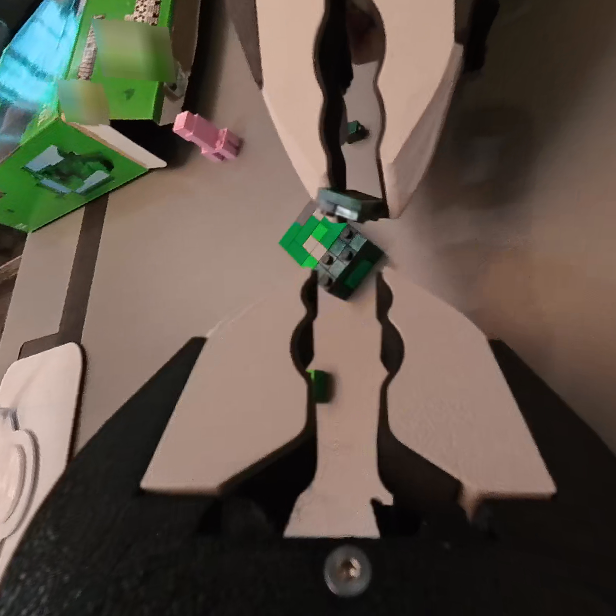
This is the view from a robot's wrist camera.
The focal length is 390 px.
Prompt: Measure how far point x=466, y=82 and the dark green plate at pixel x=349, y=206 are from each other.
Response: about 4.5 inches

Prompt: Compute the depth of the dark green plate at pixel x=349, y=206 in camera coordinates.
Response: about 5.1 inches

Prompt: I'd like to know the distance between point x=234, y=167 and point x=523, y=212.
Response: about 8.1 inches

